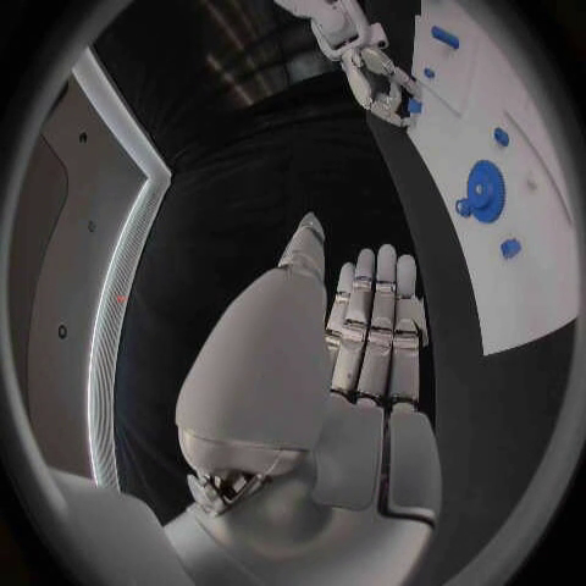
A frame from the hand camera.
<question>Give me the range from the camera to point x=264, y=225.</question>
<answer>0.784 meters</answer>
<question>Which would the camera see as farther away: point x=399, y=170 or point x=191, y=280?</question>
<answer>Point x=191, y=280</answer>
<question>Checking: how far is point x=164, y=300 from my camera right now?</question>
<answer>0.778 meters</answer>
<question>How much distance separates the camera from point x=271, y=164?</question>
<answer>0.938 meters</answer>
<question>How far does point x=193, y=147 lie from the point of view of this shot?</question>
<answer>1.126 meters</answer>
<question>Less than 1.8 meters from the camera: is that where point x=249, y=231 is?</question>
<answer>Yes</answer>
